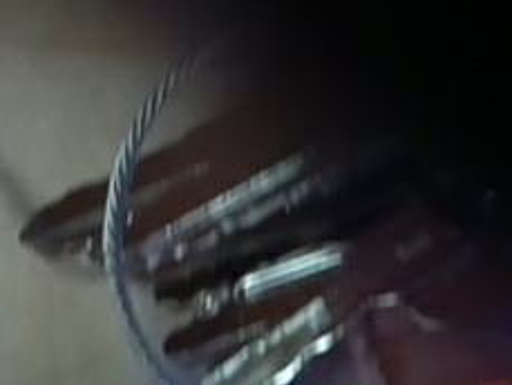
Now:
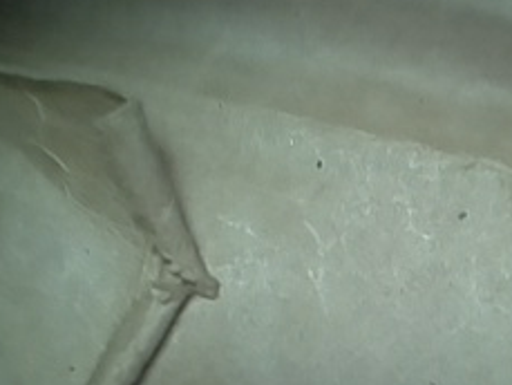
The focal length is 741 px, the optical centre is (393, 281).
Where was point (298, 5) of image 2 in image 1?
out of view
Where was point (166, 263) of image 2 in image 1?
out of view
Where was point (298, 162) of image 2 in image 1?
out of view
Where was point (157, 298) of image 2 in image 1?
out of view
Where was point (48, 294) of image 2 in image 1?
out of view
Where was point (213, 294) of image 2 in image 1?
out of view
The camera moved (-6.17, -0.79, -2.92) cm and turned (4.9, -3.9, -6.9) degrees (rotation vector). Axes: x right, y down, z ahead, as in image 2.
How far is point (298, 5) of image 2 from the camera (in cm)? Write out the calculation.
In image 1: out of view, so can't triangulate
Depth ≈ 10.7 cm
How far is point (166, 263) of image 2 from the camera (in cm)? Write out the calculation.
In image 1: out of view, so can't triangulate
Depth ≈ 10.5 cm
